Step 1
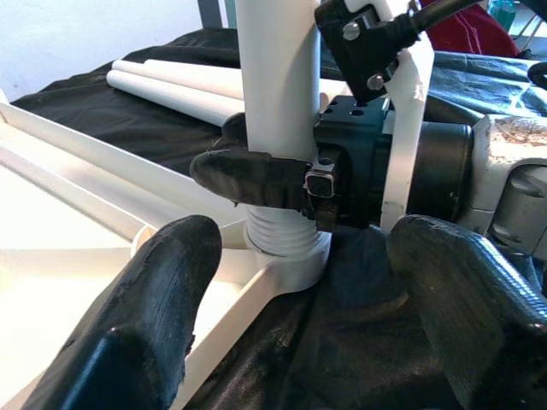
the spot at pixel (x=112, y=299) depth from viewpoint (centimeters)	6.1
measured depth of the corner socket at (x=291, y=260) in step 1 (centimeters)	18.5
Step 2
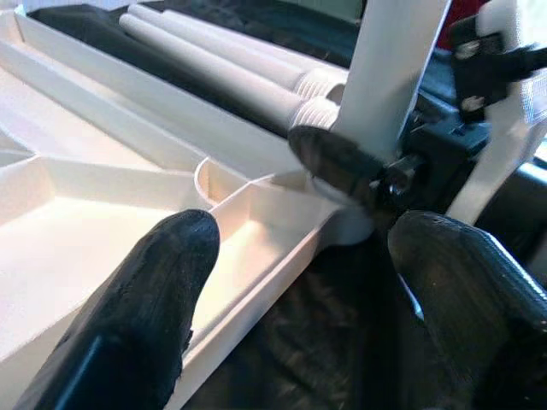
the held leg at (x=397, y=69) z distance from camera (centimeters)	14.3
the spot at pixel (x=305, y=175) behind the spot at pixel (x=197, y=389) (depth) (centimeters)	6.3
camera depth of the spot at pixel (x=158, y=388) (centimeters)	6.2
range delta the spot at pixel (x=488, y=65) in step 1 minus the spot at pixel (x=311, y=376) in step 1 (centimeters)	27.9
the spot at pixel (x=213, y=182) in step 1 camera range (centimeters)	16.5
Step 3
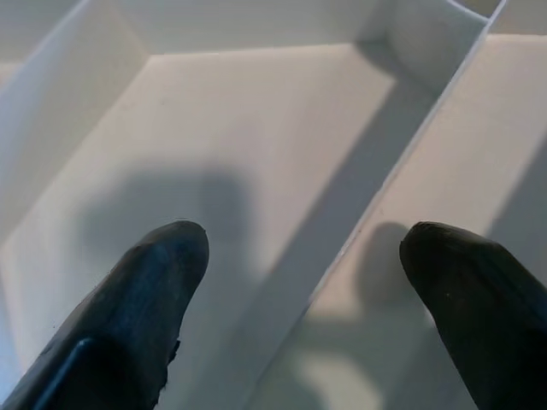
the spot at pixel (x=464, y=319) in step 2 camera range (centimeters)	6.8
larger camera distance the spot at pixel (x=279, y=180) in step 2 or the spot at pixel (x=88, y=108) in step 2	spot at pixel (x=88, y=108) in step 2
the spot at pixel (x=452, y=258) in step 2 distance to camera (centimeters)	7.2
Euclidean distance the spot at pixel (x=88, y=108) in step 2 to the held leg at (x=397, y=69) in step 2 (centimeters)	22.3
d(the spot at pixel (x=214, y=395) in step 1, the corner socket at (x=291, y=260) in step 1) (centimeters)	7.3
